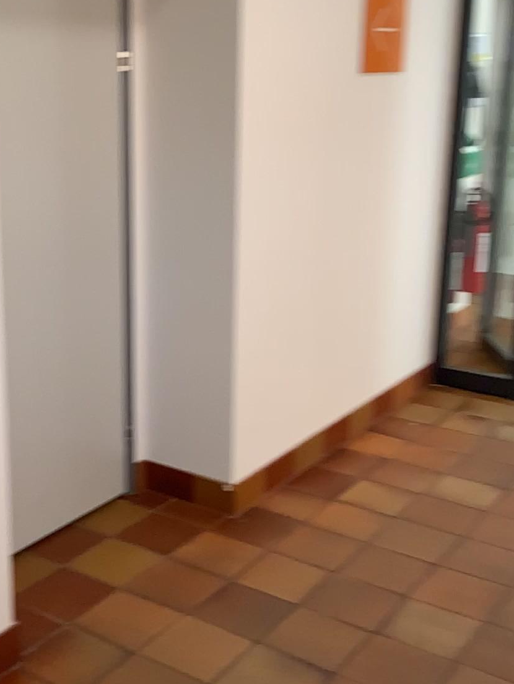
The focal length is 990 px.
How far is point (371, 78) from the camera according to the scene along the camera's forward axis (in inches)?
160

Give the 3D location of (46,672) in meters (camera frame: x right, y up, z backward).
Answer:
(-0.57, -0.90, -2.67)

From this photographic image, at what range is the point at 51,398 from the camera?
3331 millimetres

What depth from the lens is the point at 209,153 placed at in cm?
336

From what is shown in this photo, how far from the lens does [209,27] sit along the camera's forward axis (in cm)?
325

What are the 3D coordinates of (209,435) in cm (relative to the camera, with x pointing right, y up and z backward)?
(-18, -35, -365)

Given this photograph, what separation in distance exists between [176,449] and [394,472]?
93 cm

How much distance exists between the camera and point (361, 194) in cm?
417

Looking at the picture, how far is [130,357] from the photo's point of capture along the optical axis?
3.72 m

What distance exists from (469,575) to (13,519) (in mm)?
1512

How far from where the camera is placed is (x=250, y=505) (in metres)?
3.72

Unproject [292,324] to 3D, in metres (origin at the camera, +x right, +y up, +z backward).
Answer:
(0.14, 0.07, -3.83)

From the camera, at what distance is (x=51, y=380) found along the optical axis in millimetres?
3318

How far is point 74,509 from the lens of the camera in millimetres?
3529
